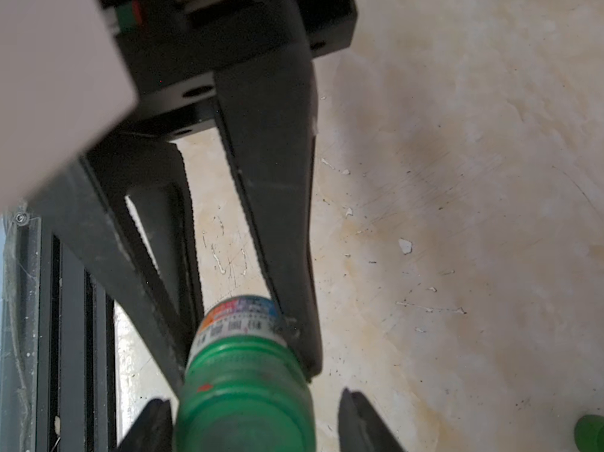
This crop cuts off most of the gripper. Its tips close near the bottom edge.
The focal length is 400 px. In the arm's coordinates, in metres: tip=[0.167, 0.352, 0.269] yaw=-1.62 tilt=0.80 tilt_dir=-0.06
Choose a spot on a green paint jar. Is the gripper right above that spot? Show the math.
Green paint jar: at (244, 424)
Where the gripper would land: (254, 418)
Error right in the picture ≈ -0.003 m
Error up in the picture ≈ 0.000 m
Picture right, in the arm's axes = (cos(yaw), sin(yaw)) = (cos(-1.62), sin(-1.62)) = (-0.049, -0.999)
Picture up, in the arm's axes = (-sin(yaw), cos(yaw)) = (0.999, -0.049)
Move = error right * picture right + error up * picture up = -0.003 * (-0.049, -0.999) + 0.000 * (0.999, -0.049) = (0.000, 0.003) m
Goal = tip + move = (0.167, 0.352) + (0.000, 0.003) = (0.167, 0.355) m
Length of the move = sqrt(0.000^2 + 0.003^2) = 0.003 m
Lined up (within 0.02 m)? 0.003 < 0.02, so yes
